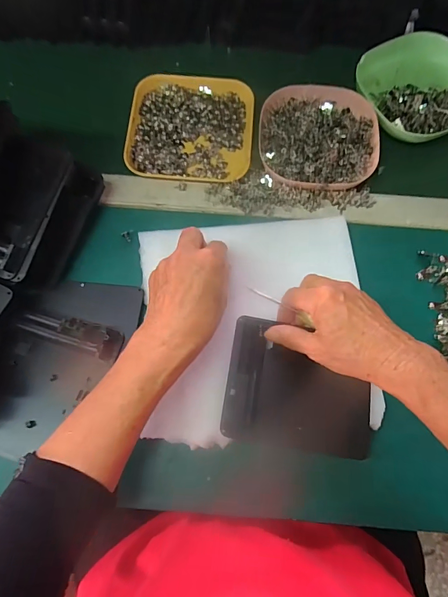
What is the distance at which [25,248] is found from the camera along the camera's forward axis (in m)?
0.347

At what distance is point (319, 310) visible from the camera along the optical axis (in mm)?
311

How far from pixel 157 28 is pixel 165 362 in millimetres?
433

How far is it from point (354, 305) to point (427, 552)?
1027mm

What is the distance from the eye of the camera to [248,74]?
50.7 centimetres

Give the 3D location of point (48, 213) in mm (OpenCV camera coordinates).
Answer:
(-167, -80, 354)

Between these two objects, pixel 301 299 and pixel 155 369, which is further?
pixel 301 299

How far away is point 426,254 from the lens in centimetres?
40.1

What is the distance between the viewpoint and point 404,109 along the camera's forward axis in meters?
0.449

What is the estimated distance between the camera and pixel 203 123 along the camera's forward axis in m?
0.455

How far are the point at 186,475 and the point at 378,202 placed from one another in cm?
35.4

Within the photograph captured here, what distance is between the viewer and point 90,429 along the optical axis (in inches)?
10.60

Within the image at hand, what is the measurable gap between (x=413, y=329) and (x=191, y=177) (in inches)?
11.62

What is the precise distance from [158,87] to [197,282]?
303mm

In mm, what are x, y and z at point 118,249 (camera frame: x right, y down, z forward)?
(-114, -53, 401)

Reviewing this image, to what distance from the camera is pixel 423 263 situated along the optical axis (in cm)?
40.1

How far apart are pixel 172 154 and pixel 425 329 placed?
34.3cm

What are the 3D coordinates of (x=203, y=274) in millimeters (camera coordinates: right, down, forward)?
(-17, -20, 306)

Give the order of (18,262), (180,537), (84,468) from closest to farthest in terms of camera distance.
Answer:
(84,468), (180,537), (18,262)

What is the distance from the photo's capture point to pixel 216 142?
0.451 m

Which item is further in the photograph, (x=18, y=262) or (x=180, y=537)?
(x=18, y=262)

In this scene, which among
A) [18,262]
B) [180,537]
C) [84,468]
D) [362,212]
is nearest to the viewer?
[84,468]

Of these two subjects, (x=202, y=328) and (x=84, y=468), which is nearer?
(x=84, y=468)
